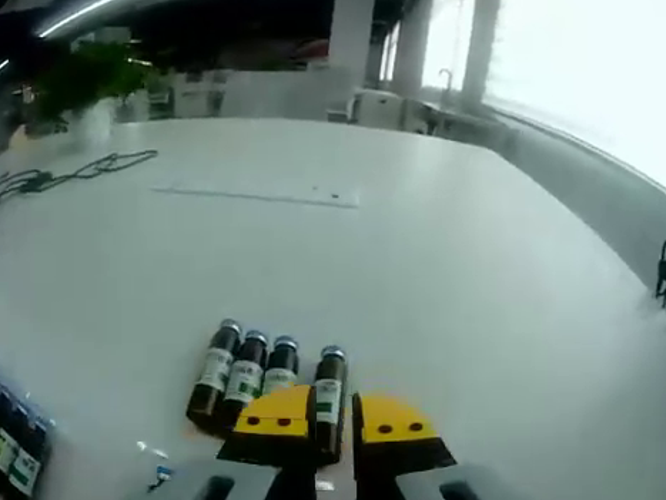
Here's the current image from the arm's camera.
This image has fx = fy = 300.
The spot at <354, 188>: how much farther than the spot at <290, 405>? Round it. About 33 cm
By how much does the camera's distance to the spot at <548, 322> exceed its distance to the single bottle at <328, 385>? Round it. About 6 cm
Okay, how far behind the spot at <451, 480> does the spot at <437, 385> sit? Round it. About 11 cm
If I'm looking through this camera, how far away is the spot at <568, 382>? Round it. About 16 cm
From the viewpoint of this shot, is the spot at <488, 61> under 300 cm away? Yes
